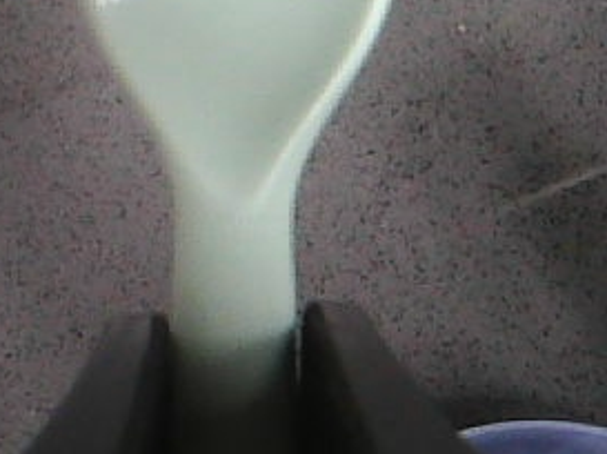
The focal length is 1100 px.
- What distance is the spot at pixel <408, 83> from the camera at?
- 50.8 centimeters
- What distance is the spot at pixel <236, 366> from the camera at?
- 10.9 centimeters
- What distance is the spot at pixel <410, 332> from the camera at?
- 45.4 centimeters
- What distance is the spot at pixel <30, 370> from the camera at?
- 42.9 centimeters
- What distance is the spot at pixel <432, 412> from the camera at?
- 9.8 centimeters
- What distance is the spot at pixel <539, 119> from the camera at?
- 50.7 centimeters
